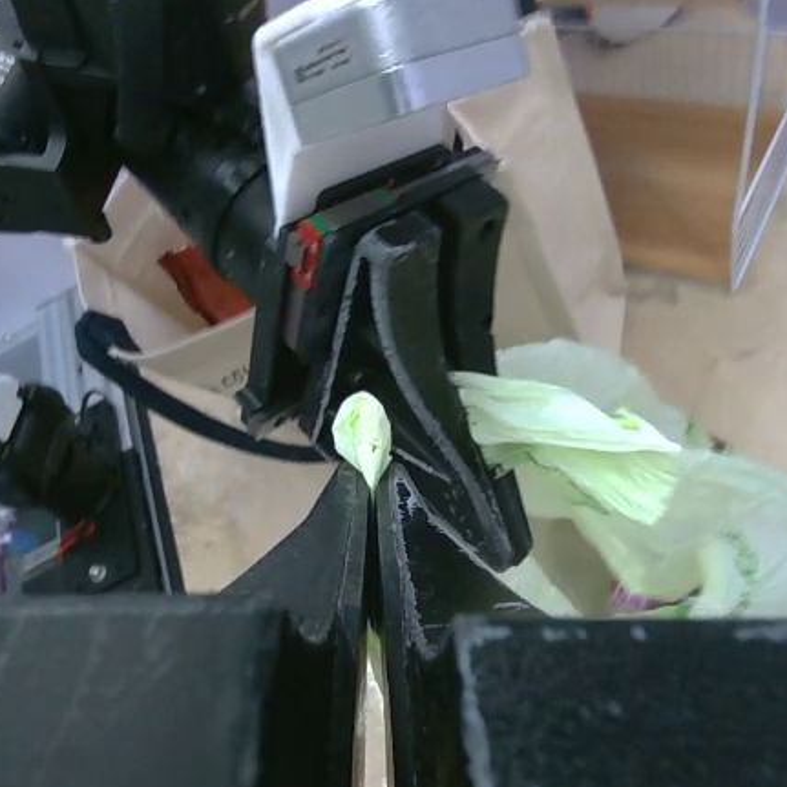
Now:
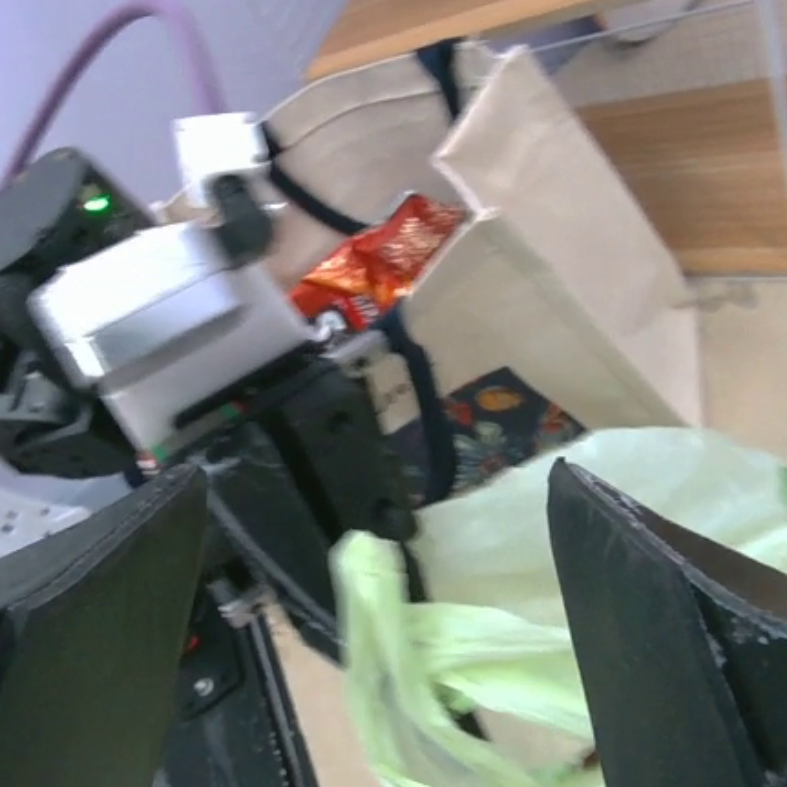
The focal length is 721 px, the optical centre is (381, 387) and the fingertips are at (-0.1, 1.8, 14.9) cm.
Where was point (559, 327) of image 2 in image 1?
[524, 281]
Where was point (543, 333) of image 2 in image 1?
[510, 285]
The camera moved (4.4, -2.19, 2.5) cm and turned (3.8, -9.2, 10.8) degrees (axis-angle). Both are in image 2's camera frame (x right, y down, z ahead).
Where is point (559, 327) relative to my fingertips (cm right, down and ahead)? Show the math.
In image 1: (524, 281)
Lens distortion: small
Without the rotation = (524, 281) rotated by (-3.8, 9.2, -10.8) degrees = (628, 289)
Parallax in x = 628 - 559 = 69 px
Pixels from centre = 628 - 381 = 247 px
Depth = (focal length * move right - pixels from centre * move ahead) / parallax = (721 * 4.4 - 247 * 2.5) / 69 = (3172.4 - 617.5) / 69 = 2554.9 / 69 = 37.0 cm
Right of the camera = (x - centre x) * depth / focal length = (559 - 381) * 37.0 / 721 = 9.1 cm
Down from the camera = (y - centre y) * depth / focal length = (327 - 387) * 37.0 / 721 = -3.1 cm
Offset = (right, down, depth) - fingertips = (9.1, -3.1, 37.0) - (-0.1, 1.8, 14.9) = (9.2, -4.9, 22.1) cm
Would closing now pinch that exact spot? no
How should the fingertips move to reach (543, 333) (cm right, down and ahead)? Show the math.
In image 1: (510, 285)
Lens distortion: small
Without the rotation = (510, 285) rotated by (-3.8, 9.2, -10.8) degrees = (614, 296)
Parallax in x = 614 - 543 = 71 px
Pixels from centre = 614 - 381 = 233 px
Depth = (focal length * move right - pixels from centre * move ahead) / parallax = (721 * 4.4 - 233 * 2.5) / 71 = (3172.4 - 582.5) / 71 = 2589.9 / 71 = 36.5 cm
Right of the camera = (x - centre x) * depth / focal length = (543 - 381) * 36.5 / 721 = 8.2 cm
Down from the camera = (y - centre y) * depth / focal length = (333 - 387) * 36.5 / 721 = -2.7 cm
Offset = (right, down, depth) - fingertips = (8.2, -2.7, 36.5) - (-0.1, 1.8, 14.9) = (8.3, -4.5, 21.6) cm
Would closing now pinch that exact spot? no
